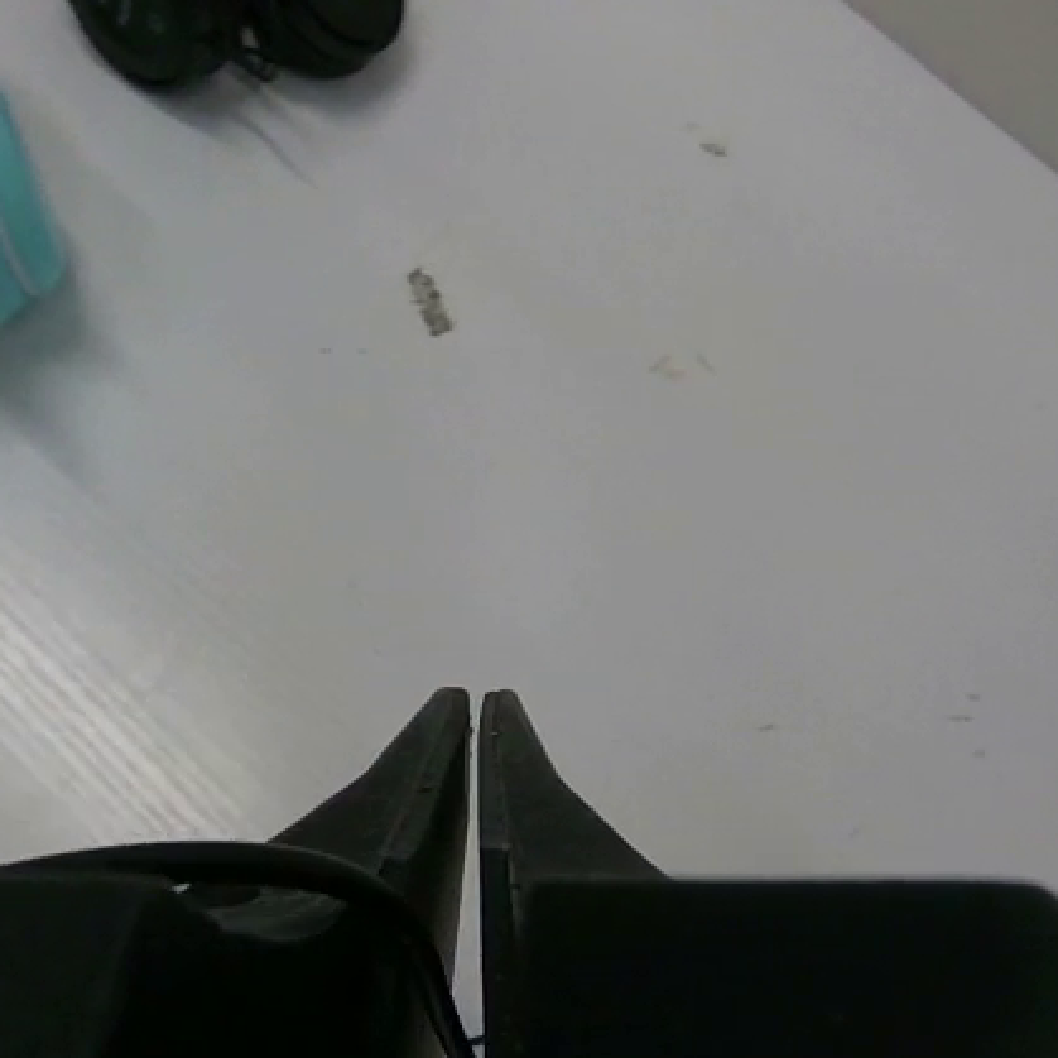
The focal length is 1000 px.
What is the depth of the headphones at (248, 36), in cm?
38.3
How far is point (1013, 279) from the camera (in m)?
0.467
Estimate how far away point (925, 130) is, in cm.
49.1
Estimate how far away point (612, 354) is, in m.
0.397
